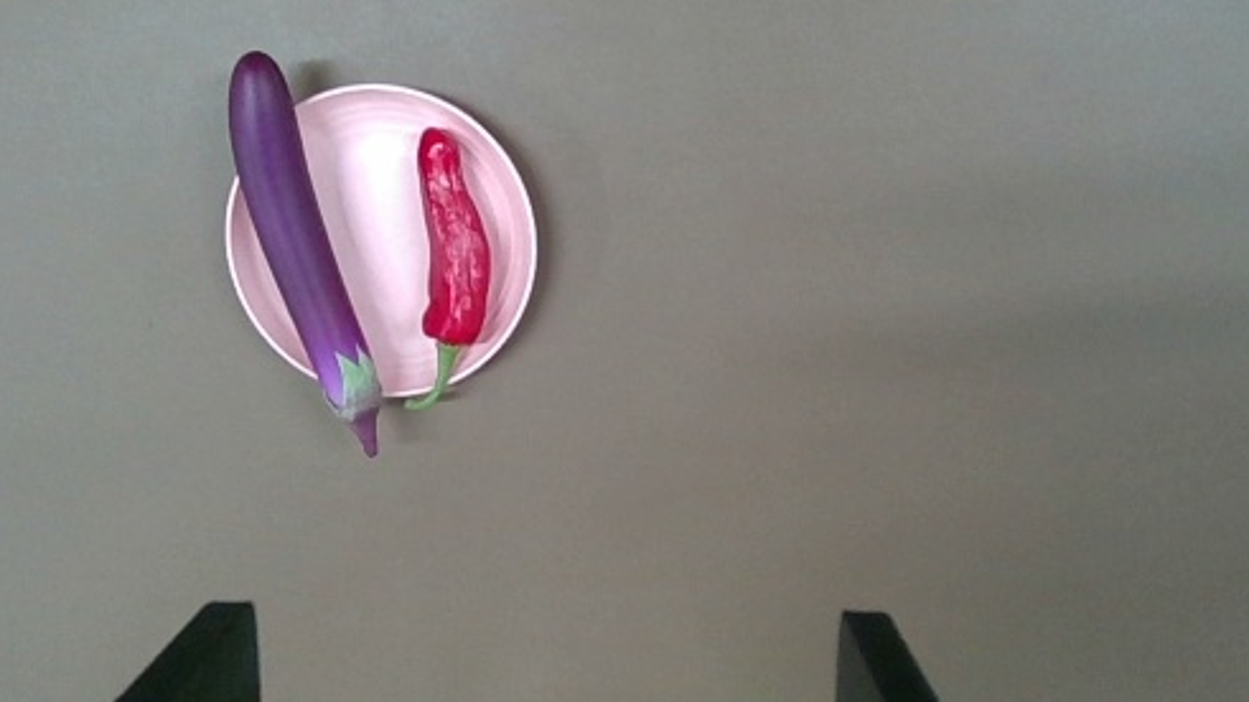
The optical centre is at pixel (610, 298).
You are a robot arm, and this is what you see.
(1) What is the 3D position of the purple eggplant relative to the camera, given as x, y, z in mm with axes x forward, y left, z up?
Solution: (563, 197, 90)
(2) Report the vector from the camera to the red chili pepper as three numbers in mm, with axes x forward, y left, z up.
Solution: (599, 92, 31)
